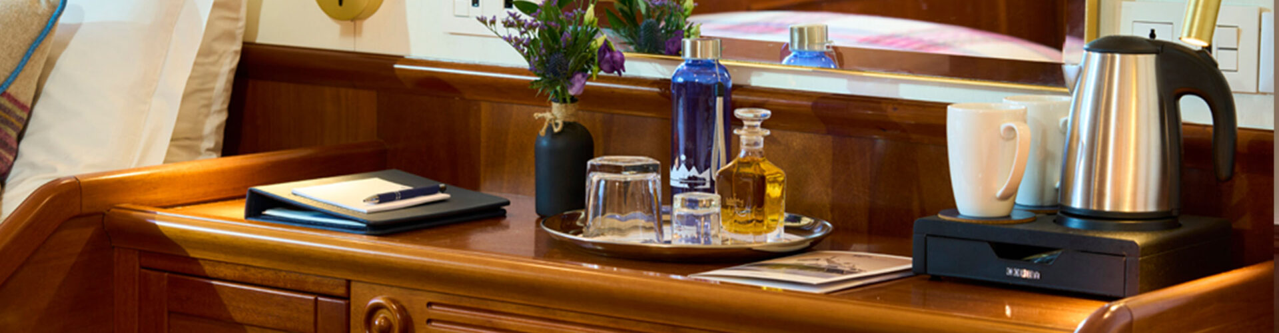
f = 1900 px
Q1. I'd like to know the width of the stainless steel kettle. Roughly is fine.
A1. 0.2 m

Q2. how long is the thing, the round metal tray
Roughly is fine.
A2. 0.3 m

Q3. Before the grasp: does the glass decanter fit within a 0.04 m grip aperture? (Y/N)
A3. N

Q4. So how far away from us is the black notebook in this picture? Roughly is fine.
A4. 2.1 m

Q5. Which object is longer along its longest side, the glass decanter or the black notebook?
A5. the black notebook

